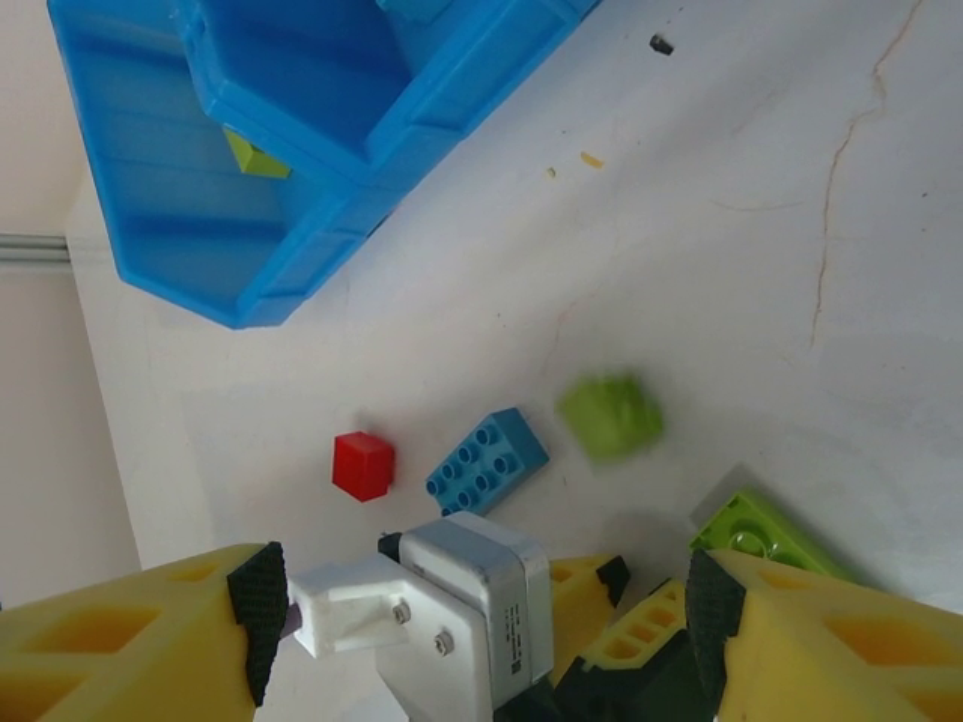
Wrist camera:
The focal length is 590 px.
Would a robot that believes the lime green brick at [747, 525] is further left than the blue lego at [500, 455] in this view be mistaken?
yes
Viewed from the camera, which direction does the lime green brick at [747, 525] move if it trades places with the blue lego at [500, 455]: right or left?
left
